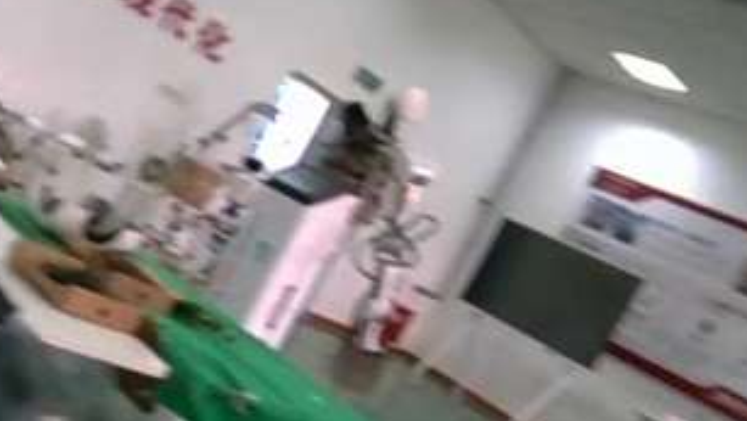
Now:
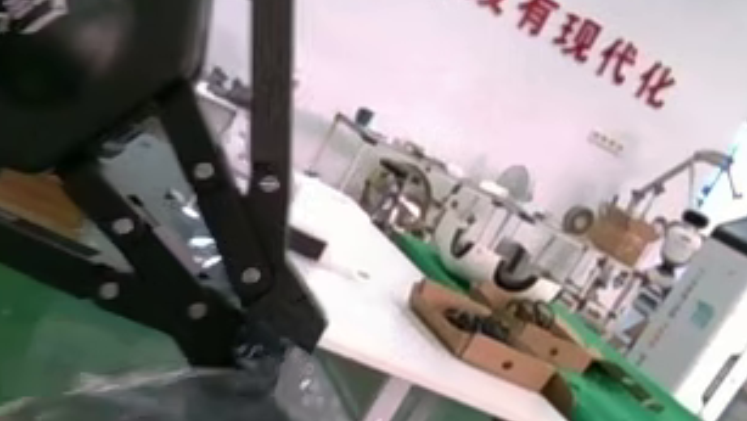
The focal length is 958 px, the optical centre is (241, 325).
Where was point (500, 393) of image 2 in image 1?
[99, 338]
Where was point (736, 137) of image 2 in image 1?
[280, 90]
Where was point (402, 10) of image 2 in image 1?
out of view
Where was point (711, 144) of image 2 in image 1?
[261, 97]
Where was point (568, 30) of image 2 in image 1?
out of view
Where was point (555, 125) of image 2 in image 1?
[126, 77]
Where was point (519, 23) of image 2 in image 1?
out of view
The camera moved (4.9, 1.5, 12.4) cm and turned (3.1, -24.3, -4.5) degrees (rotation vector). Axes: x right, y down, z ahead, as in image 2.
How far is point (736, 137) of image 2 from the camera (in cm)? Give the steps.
In image 1: (280, 90)
Lens distortion: small
Without the rotation = (280, 90) rotated by (-3.1, 24.3, 4.5) degrees = (737, 142)
Parallax in y = 142 - 137 = 5 px, too small to triangulate
Estimated depth ~ 713.8 cm
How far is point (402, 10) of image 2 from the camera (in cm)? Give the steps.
In image 1: out of view, so can't triangulate
Estimated depth ~ 642.4 cm
